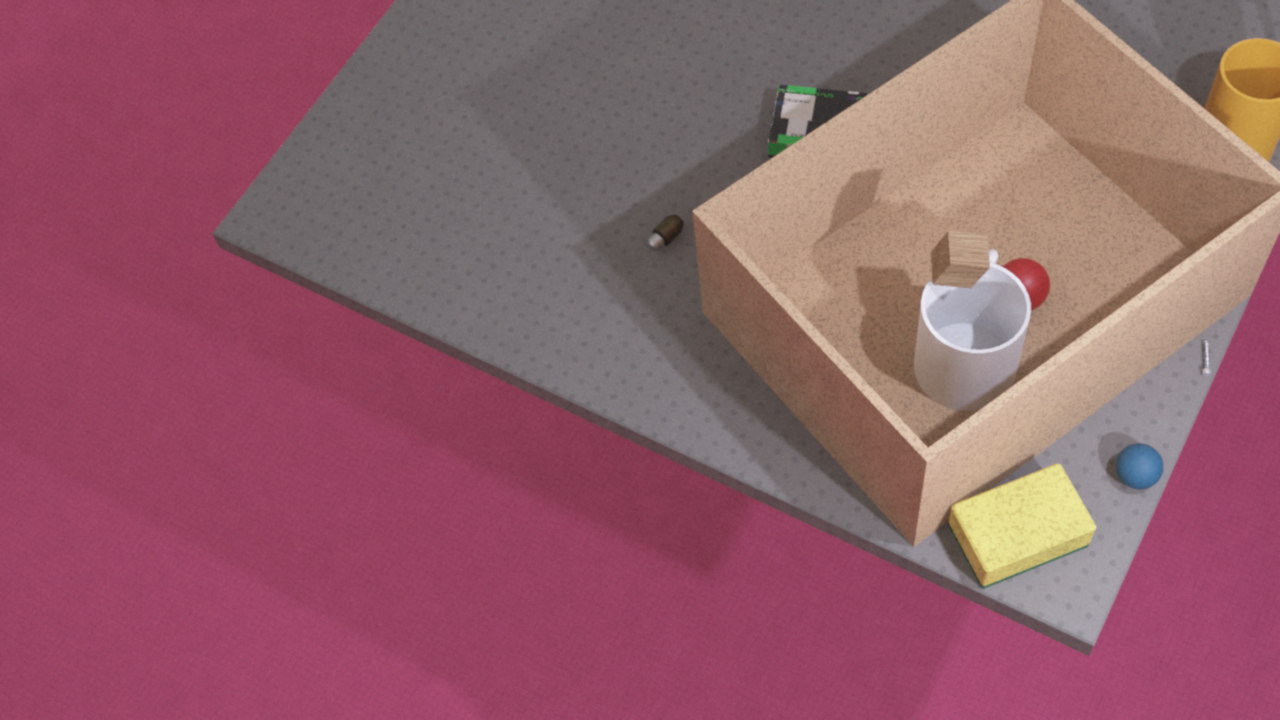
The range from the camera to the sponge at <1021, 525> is 1.35 meters.
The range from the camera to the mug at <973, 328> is 1.49 meters.
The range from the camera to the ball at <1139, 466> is 1.37 meters.
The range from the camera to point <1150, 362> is 1.44 meters.
